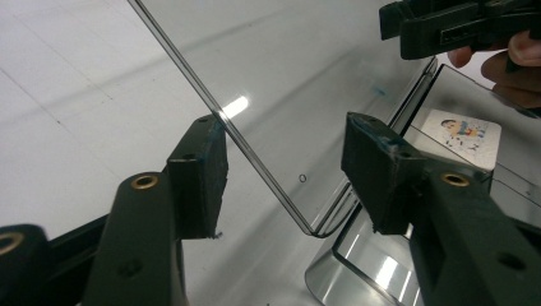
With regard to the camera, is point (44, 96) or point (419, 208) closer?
point (419, 208)

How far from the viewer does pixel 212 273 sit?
0.405ft

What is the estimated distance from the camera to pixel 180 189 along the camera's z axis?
0.071 meters

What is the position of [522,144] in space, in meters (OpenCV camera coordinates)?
(0.221, -0.008, 0.241)

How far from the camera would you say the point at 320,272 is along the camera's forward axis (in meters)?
0.133

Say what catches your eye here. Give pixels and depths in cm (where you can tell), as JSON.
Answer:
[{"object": "lid", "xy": [306, 77]}, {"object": "small picture card", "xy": [463, 130], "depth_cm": 19.5}]

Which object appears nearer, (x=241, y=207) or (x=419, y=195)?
(x=419, y=195)

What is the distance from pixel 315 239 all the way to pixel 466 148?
0.121 meters

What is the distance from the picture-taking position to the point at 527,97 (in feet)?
0.648

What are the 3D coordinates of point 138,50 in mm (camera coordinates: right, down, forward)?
(-96, -75, 200)

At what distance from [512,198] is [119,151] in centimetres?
26.4

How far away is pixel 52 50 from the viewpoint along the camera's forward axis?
181 millimetres

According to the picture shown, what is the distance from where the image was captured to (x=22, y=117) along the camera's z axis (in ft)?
0.481

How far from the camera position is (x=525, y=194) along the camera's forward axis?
0.204m

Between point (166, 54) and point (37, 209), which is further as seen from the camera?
point (166, 54)

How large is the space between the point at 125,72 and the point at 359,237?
18.1cm

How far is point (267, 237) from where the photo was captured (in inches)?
5.49

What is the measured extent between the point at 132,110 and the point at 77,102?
0.030 metres
